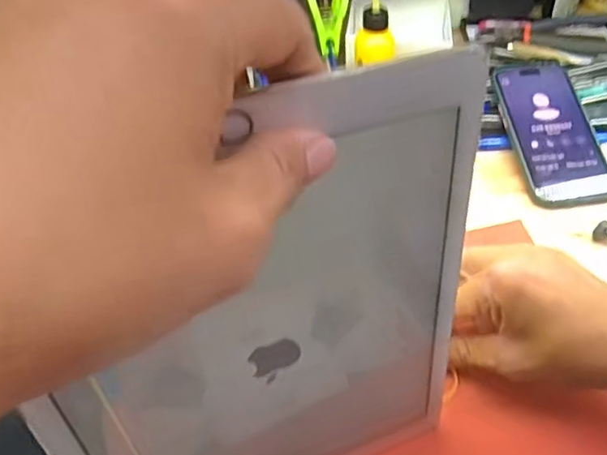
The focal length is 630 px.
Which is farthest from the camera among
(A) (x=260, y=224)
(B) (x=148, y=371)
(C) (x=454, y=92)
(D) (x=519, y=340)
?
(B) (x=148, y=371)

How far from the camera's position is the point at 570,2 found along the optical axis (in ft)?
2.146

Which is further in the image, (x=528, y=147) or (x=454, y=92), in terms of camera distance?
(x=528, y=147)

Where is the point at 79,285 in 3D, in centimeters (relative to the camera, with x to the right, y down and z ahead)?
(-3.6, 1.0, 11.4)

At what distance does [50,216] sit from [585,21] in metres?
0.679

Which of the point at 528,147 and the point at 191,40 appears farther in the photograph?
the point at 528,147

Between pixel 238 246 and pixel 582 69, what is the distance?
56.6 cm

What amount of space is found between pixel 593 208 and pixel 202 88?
0.435 metres

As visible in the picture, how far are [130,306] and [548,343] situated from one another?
0.256m

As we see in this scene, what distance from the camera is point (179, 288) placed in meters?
0.128

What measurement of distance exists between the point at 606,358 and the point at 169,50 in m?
0.275

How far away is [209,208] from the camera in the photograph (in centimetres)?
13.2

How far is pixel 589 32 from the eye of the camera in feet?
2.102

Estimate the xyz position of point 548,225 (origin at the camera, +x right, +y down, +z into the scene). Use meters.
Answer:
(0.197, -0.002, 0.486)

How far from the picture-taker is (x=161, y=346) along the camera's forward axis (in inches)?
21.75

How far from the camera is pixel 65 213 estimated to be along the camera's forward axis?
113 millimetres

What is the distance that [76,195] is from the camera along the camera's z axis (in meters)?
0.114

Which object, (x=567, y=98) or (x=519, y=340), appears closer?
(x=519, y=340)

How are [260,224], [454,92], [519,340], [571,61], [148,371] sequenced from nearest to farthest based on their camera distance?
1. [260,224]
2. [454,92]
3. [519,340]
4. [148,371]
5. [571,61]

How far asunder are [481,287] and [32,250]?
0.261m

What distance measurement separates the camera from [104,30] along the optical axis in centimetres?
12.1

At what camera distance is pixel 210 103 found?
0.433 feet

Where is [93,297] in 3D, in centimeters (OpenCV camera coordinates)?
(-3.5, 1.2, 11.6)
